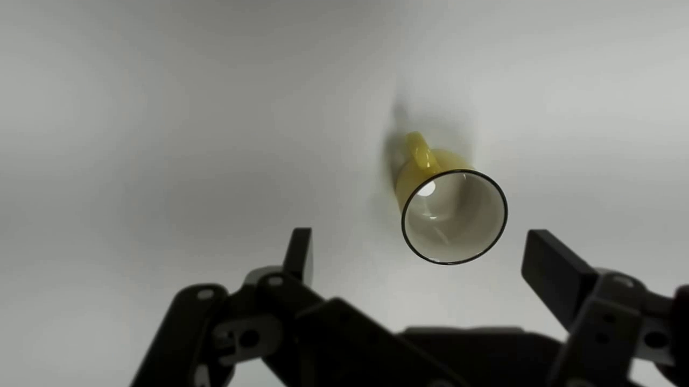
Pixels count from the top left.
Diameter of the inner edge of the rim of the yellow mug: 8.9 cm
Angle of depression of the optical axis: 67°
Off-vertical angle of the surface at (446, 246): 0°
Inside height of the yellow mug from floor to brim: 8.9 cm
